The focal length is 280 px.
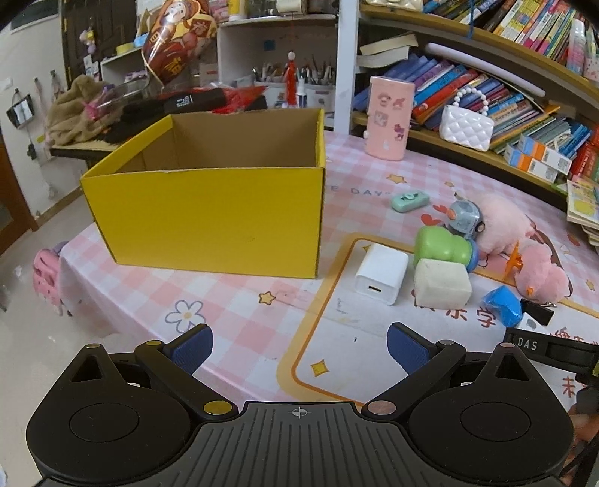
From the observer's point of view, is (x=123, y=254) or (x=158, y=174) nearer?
(x=158, y=174)

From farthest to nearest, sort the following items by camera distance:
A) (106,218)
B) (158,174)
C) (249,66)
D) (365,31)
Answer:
1. (249,66)
2. (365,31)
3. (106,218)
4. (158,174)

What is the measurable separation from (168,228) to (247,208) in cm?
8.6

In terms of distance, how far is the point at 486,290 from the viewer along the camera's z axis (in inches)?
10.80

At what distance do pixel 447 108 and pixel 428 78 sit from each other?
0.105 meters

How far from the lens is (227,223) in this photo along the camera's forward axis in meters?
0.238

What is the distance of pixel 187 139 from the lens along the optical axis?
392mm

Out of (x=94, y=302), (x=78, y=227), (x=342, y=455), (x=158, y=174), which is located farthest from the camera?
(x=78, y=227)

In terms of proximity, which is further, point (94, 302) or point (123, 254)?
point (94, 302)

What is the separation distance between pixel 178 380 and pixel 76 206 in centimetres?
262.9

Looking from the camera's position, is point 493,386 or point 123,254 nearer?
point 493,386

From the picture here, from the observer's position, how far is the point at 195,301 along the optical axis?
25.8 centimetres

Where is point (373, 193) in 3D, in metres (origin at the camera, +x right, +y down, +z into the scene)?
(0.113, -0.101, 0.420)

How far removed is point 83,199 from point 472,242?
8.958 feet

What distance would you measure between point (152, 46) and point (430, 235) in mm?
905

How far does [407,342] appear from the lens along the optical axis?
0.378 feet

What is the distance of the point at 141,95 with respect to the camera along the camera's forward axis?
0.684 meters

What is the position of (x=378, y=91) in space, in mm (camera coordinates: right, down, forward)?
(144, -312, 444)

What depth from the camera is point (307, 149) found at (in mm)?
397

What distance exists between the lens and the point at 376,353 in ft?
0.731

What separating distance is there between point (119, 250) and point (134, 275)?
0.034 m

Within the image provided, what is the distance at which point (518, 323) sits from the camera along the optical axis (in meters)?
0.222

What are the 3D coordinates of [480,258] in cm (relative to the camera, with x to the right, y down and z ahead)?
(23.2, 0.1, 30.9)
